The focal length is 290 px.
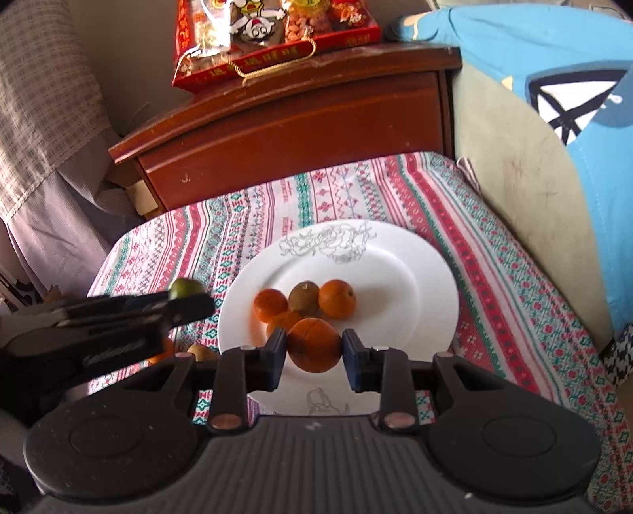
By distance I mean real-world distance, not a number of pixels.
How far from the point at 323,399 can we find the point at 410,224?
0.678ft

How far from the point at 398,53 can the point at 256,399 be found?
393 millimetres

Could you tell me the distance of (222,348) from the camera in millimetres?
239

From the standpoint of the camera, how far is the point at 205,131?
0.35 m

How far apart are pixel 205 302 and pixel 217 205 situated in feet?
0.85

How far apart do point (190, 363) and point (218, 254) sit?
0.948 ft

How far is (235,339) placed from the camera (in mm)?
248

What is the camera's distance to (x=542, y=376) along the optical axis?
0.15 m

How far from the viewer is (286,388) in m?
0.21

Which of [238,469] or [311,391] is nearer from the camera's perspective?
[238,469]

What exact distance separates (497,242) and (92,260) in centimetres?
74.6

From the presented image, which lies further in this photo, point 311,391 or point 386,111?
point 386,111

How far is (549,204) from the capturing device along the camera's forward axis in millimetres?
199

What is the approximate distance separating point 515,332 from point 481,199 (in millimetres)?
208

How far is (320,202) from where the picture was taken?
381mm

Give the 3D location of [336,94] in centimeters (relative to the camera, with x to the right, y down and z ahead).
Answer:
(2.8, -21.8, 32.6)

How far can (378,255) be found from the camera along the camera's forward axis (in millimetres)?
286

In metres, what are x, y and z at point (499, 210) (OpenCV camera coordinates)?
(0.226, -0.069, 0.302)

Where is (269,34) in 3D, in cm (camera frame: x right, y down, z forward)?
(-8.0, -42.3, 40.8)

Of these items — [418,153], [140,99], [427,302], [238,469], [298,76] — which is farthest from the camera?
[140,99]

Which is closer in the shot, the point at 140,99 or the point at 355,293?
the point at 355,293

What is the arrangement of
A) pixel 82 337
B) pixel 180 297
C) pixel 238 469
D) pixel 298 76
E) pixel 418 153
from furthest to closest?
pixel 418 153 > pixel 298 76 > pixel 180 297 > pixel 82 337 > pixel 238 469

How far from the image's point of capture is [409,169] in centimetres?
38.2
